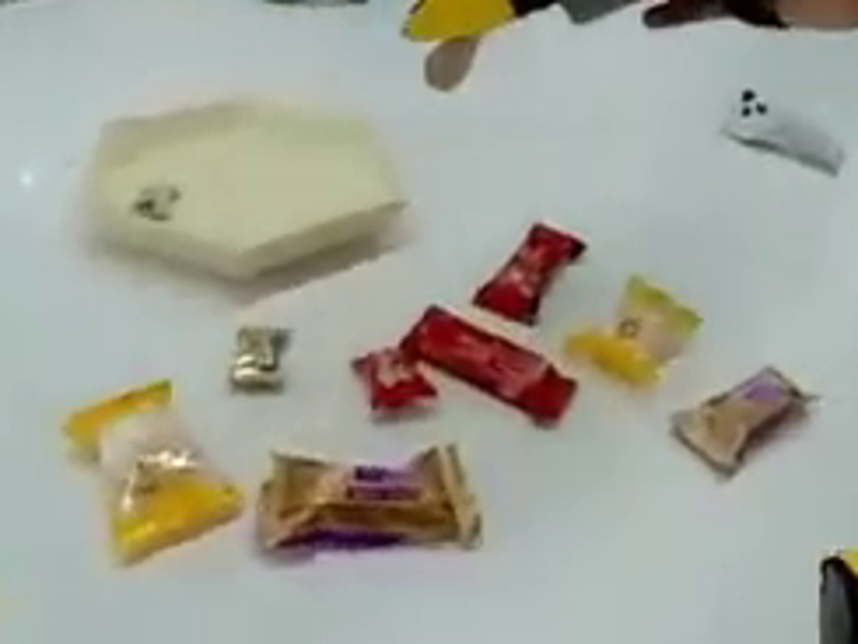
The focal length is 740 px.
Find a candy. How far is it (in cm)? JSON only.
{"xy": [457, 348], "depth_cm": 35.0}
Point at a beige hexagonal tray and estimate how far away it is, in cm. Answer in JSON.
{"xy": [239, 190], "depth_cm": 48.5}
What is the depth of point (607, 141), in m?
0.628
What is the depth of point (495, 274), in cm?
41.1
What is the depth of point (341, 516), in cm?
25.5
